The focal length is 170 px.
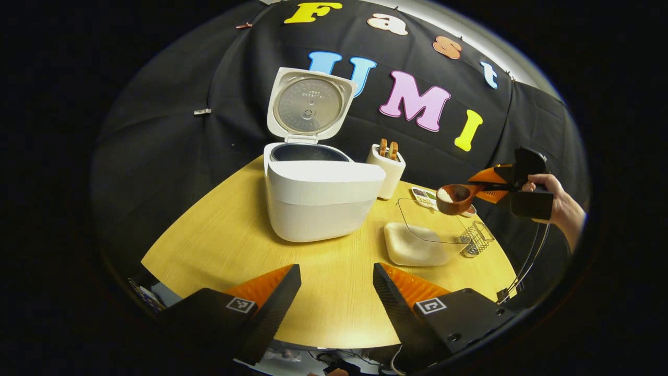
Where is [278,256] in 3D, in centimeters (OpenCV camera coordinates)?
(-11.3, 15.0, 30.4)

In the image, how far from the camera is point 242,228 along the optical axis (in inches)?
13.41

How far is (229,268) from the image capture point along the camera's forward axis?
24.1 centimetres

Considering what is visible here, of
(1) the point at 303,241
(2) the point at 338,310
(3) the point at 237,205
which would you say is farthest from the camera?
(3) the point at 237,205

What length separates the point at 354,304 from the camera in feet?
0.778

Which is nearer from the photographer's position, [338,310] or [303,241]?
[338,310]

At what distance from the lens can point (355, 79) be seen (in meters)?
0.631

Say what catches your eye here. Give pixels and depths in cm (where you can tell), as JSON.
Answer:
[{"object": "white rice cooker", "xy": [321, 201], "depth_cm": 27.1}, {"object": "wooden spoon", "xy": [454, 199]}, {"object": "wire chopstick holder", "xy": [477, 237]}]

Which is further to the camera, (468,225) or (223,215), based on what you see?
(468,225)

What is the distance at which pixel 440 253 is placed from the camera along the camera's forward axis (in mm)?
324

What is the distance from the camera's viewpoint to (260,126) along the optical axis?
2.450 feet

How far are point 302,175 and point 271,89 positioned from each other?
2.364ft

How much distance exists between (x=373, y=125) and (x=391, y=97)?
197 millimetres

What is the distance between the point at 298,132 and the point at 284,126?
5.0 cm

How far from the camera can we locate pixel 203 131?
2.099 ft

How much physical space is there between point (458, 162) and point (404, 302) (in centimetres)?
107.9

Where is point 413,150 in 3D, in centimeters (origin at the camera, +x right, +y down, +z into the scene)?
(43.3, -25.3, 80.8)

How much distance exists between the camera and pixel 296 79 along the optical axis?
0.346 meters
